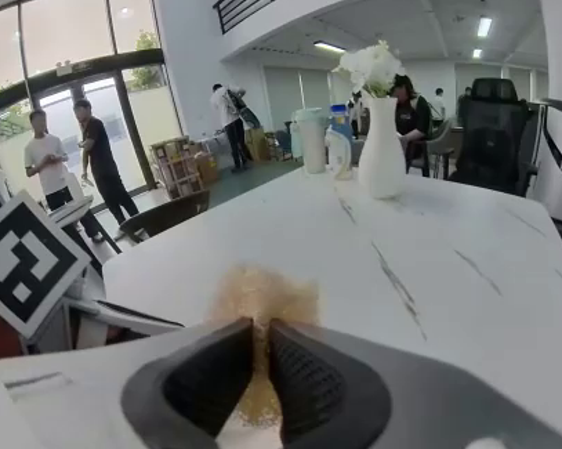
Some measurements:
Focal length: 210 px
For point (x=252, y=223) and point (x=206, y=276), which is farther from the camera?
Point (x=252, y=223).
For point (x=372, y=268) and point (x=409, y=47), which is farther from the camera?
Point (x=409, y=47).
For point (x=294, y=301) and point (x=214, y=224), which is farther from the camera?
Point (x=214, y=224).
